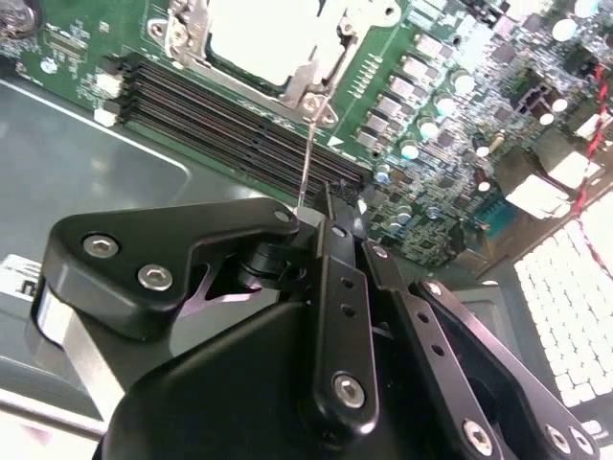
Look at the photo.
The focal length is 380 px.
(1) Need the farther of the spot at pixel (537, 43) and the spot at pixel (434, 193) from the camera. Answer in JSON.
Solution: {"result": "spot at pixel (434, 193)"}
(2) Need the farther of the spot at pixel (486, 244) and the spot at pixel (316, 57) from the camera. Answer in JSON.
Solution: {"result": "spot at pixel (486, 244)"}
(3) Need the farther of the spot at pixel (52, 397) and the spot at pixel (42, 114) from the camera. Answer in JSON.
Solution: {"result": "spot at pixel (42, 114)"}
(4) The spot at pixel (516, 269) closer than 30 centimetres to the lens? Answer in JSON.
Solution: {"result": true}
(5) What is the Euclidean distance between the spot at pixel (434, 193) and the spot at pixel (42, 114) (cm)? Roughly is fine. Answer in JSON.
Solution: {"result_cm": 22}
